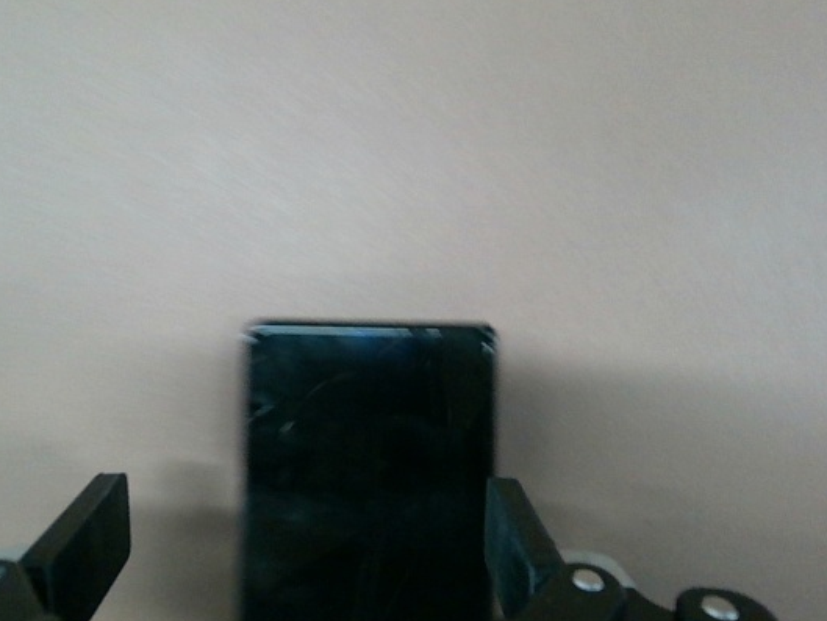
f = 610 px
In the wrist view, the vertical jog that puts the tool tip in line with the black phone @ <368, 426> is 2 centimetres up.
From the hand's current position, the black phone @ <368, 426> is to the right.
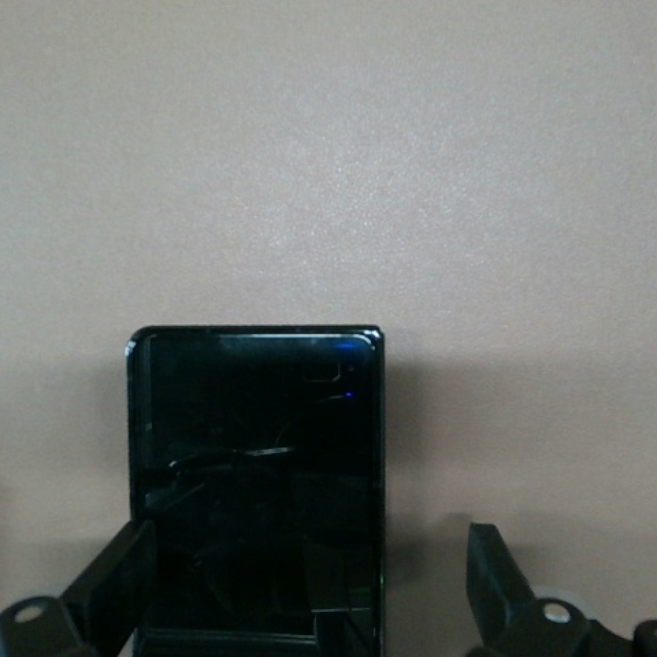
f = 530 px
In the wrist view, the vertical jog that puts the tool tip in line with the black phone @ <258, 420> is 4 centimetres up.
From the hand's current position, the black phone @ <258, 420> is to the left.
